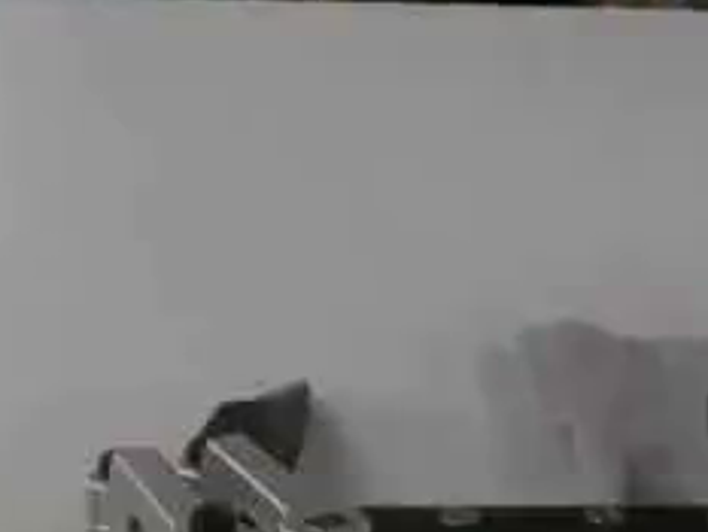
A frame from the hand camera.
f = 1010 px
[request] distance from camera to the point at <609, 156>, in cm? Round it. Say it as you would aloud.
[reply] Thirty-two centimetres
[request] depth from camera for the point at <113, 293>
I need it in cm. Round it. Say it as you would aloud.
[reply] Twenty-six centimetres
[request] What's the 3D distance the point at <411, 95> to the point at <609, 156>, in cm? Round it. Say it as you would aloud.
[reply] Seven centimetres
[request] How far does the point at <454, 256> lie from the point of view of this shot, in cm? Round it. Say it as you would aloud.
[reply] Twenty-eight centimetres
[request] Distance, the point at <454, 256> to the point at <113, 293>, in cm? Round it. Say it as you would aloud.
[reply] Nine centimetres
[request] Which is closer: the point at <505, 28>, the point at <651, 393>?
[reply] The point at <651, 393>
